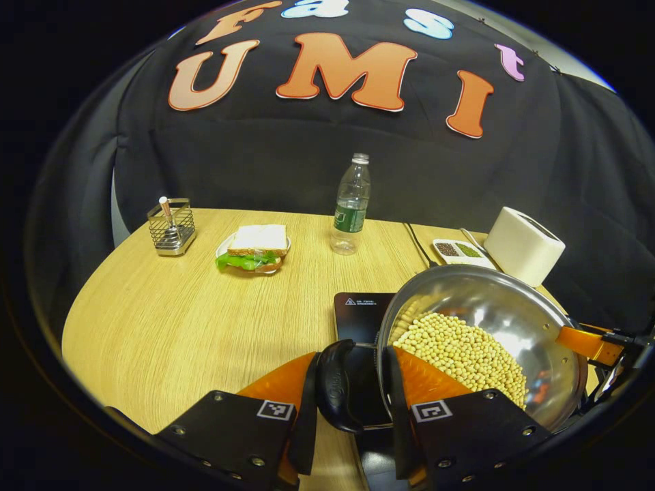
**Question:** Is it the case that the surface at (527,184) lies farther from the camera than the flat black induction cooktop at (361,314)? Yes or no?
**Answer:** yes

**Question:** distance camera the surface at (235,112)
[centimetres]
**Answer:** 51 cm

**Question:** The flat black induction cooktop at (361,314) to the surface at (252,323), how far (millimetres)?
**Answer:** 164 mm

